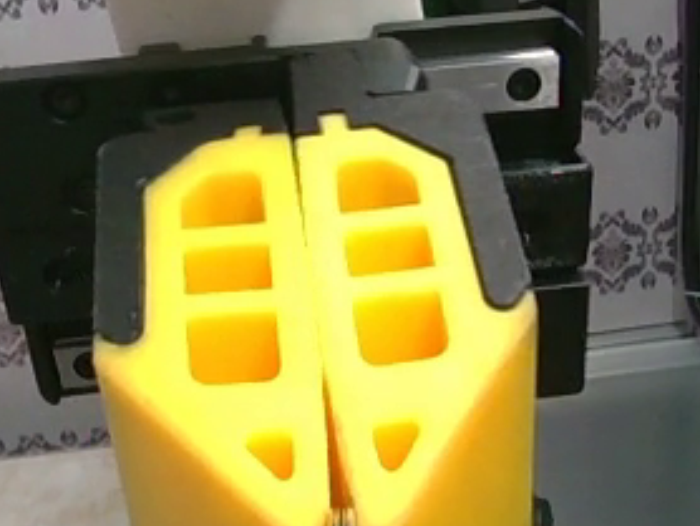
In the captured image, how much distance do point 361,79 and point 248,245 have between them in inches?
1.46

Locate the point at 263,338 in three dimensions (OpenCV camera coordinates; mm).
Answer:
(-10, 9, 116)

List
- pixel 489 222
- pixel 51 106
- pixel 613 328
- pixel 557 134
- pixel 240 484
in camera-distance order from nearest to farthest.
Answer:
pixel 240 484 → pixel 489 222 → pixel 51 106 → pixel 557 134 → pixel 613 328

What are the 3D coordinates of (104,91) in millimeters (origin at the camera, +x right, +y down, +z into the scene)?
(-37, -26, 150)

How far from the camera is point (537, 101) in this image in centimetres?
16.9

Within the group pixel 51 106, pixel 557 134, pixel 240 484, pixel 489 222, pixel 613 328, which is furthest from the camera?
pixel 613 328

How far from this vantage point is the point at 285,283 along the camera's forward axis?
0.118m

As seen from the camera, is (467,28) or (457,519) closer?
(457,519)

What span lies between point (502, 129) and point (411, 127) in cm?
3.9

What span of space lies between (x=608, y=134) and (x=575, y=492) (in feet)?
0.860

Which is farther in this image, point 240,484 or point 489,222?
point 489,222

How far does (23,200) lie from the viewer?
15.6 centimetres

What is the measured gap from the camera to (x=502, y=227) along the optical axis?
12.4cm

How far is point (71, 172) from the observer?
15.5 centimetres

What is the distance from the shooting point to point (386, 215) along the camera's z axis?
12.6cm

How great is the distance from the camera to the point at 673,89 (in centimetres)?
71.5

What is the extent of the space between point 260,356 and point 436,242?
0.026 meters

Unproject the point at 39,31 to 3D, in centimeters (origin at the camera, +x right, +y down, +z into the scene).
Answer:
(-21.1, -15.7, 66.8)

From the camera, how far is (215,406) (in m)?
0.106

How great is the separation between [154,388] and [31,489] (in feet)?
2.063

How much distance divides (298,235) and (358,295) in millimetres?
13

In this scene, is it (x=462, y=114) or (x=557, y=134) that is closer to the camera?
(x=462, y=114)

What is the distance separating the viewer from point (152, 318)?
11.5 cm
